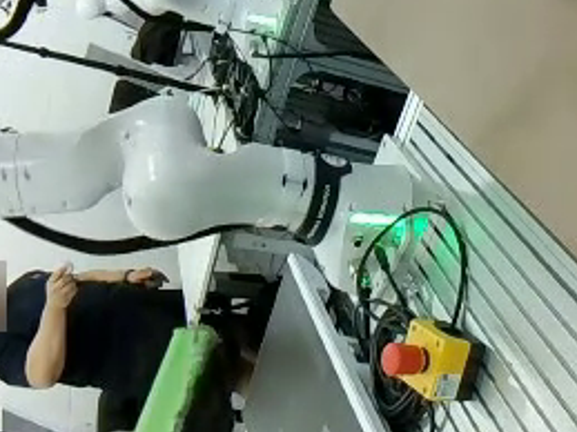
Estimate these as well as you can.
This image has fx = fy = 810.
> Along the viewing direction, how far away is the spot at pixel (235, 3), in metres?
The camera is 2.084 m from the spot at pixel (235, 3).
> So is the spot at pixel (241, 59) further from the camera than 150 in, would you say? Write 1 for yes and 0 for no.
0
